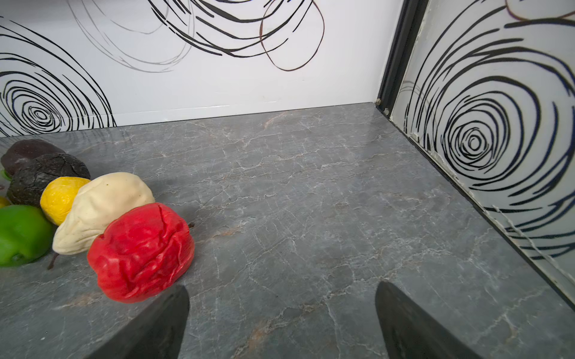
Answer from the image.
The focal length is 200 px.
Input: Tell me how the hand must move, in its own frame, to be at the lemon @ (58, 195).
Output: 23.7cm to the left, 2.5cm down, 12.6cm forward
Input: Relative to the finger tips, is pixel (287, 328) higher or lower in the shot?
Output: lower
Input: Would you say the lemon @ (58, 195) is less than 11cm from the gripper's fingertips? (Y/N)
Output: N
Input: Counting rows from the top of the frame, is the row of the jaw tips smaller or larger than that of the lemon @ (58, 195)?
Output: larger
